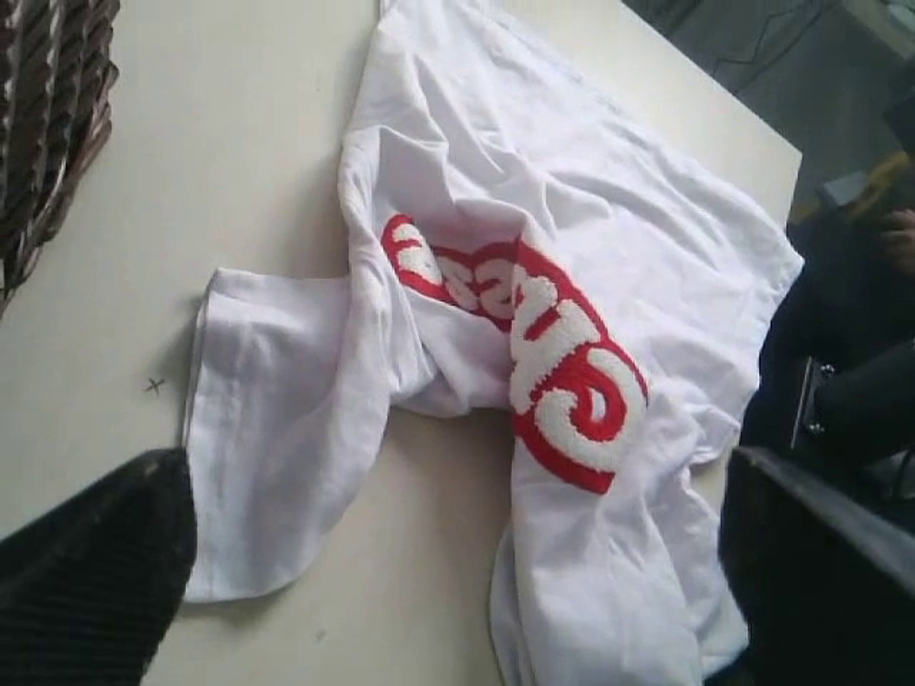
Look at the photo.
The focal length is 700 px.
(1) In which lateral direction, left or right, does the wicker basket seen at (x=59, y=75) sit relative to the gripper?
Solution: left
(2) Euclidean distance, fingertips → the white T-shirt seen at (x=554, y=270)?
Solution: 29.0 cm
(3) For the gripper to line up with the wicker basket seen at (x=59, y=75), what vertical move in the gripper's frame is needed?
Solution: up by 6.1 cm
